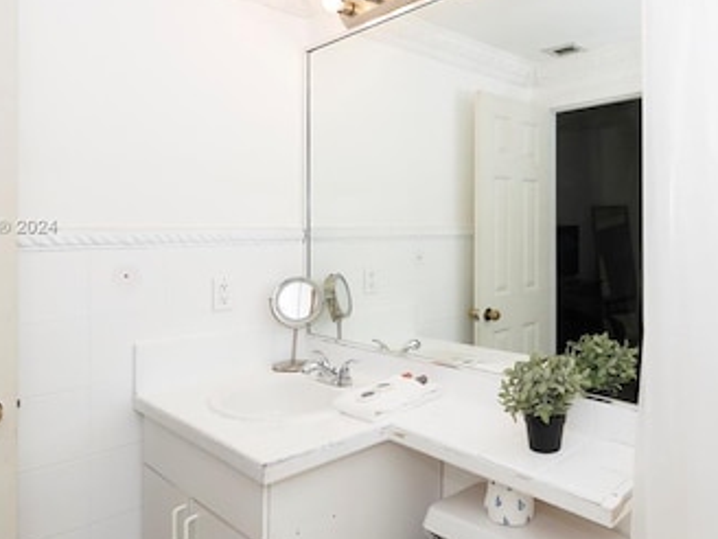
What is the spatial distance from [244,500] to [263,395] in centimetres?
52

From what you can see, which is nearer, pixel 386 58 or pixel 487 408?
pixel 487 408

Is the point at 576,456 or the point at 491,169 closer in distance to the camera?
the point at 576,456

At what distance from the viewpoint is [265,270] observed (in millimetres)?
2022

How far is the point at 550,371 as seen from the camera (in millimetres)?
1102

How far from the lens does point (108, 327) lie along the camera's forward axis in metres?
1.77

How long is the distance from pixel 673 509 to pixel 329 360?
1314 millimetres

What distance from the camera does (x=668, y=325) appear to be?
0.84m

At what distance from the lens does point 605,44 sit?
114cm

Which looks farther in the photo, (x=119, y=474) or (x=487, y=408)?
(x=119, y=474)

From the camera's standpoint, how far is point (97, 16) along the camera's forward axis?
170 cm

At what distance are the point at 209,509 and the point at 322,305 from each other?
75 cm

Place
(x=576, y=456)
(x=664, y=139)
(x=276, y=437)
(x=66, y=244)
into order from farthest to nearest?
(x=66, y=244)
(x=276, y=437)
(x=576, y=456)
(x=664, y=139)

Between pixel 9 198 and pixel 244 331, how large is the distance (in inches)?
29.3

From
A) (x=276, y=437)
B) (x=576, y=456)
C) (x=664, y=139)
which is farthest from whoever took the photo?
(x=276, y=437)

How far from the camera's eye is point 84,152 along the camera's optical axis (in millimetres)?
1706

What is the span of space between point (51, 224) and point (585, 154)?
4.59 feet

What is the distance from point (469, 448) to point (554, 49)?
0.96 metres

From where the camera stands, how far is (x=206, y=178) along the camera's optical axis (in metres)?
1.89

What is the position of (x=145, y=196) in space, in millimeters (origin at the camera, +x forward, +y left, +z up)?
(1795, 598, 227)

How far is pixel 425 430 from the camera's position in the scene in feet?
4.31

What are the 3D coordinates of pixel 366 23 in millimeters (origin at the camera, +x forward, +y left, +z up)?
(1759, -37, 796)

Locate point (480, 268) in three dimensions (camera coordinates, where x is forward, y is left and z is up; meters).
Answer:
(1.52, -0.35, 0.01)
